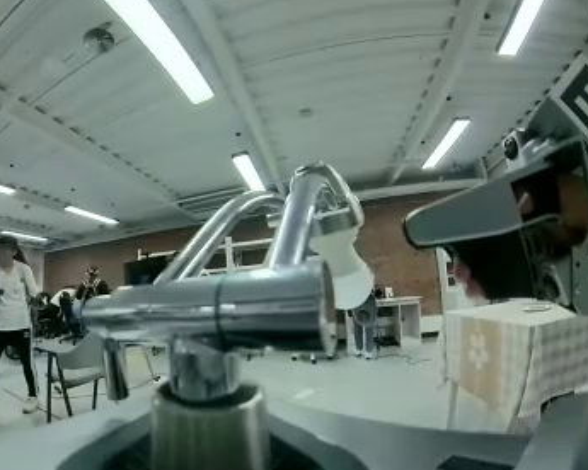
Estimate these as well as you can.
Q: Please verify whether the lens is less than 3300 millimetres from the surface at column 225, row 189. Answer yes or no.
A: no
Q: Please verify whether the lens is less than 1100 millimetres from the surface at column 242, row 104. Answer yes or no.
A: no
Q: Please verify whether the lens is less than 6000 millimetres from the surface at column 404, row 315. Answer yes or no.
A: yes
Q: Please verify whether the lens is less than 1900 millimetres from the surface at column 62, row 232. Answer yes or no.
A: no
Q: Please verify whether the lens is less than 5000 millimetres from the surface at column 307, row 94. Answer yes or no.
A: yes
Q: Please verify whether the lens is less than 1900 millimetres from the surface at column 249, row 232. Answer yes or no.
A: no
